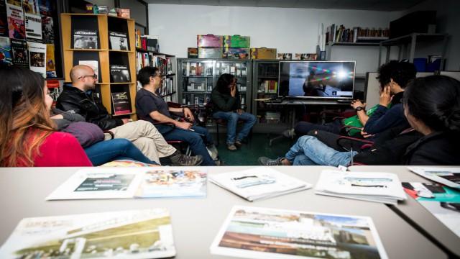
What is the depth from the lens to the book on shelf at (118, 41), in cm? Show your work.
Edges: (109, 41), (127, 41)
Actual span across the view: about 21.3 cm
Span in the image = 127 - 109 = 18 px
Focal length: about 300 px
Depth = focal length * actual span / span in the image = 300 * 21.3 / 18 = 355.0 cm
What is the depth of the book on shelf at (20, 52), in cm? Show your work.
Edges: (18, 39), (20, 65)
Actual span across the view: about 21.6 cm
Span in the image = sqrt((20 - 18)^2 + (65 - 39)^2) = 26 px
Depth = focal length * actual span / span in the image = 300 * 21.6 / 26 = 249.2 cm
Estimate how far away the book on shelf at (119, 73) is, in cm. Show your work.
Edges: (110, 73), (130, 74)
Actual span across the view: about 23.0 cm
Span in the image = sqrt((130 - 110)^2 + (74 - 73)^2) = 20 px
Depth = focal length * actual span / span in the image = 300 * 23.0 / 20 = 345.0 cm
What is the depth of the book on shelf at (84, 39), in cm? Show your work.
Edges: (72, 39), (98, 39)
Actual span across the view: about 27.3 cm
Span in the image = 98 - 72 = 26 px
Depth = focal length * actual span / span in the image = 300 * 27.3 / 26 = 315.0 cm
